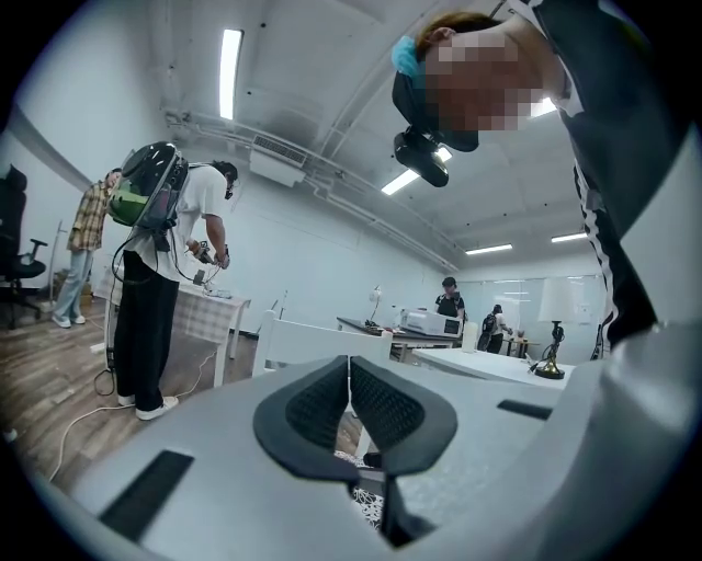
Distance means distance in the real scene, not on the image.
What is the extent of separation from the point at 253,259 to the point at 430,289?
4.954m

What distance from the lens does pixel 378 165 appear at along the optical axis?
2877 millimetres

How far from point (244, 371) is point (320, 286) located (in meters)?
2.106

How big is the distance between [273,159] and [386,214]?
2826 millimetres

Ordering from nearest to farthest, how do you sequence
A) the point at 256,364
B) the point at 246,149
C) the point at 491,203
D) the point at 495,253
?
1. the point at 256,364
2. the point at 246,149
3. the point at 491,203
4. the point at 495,253

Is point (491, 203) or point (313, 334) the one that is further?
point (491, 203)

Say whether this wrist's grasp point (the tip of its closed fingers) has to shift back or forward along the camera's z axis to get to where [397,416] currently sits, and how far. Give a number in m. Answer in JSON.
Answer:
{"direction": "back", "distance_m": 0.043}

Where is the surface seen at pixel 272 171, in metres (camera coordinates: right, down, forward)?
(-1.322, -1.833, 2.423)

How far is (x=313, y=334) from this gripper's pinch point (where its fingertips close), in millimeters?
315

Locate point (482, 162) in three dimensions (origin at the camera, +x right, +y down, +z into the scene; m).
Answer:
(2.349, -2.031, 2.096)

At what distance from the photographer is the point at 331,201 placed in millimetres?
2945

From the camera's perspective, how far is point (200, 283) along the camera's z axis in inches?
54.37

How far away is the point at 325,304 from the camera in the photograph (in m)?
3.300

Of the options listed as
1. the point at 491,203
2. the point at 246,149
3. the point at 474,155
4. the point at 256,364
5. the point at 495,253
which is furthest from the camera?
the point at 495,253

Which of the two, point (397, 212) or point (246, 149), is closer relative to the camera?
point (246, 149)

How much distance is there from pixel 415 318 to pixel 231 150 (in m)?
4.122

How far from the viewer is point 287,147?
2038mm

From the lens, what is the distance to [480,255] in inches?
178.85

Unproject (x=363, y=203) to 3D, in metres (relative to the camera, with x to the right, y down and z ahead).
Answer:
(0.336, -1.730, 3.656)

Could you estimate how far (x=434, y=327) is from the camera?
5.557 feet

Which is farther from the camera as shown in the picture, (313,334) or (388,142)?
(388,142)

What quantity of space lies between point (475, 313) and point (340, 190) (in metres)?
5.130

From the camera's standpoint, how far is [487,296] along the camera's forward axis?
13.396 feet

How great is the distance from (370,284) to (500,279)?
3.940 metres

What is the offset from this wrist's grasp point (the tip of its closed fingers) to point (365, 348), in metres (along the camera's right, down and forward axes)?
(0.039, 0.149, 0.331)

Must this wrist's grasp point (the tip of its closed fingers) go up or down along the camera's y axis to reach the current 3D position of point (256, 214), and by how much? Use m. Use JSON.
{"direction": "up", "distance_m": 1.205}

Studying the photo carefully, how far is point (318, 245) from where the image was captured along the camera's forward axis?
326.7 centimetres
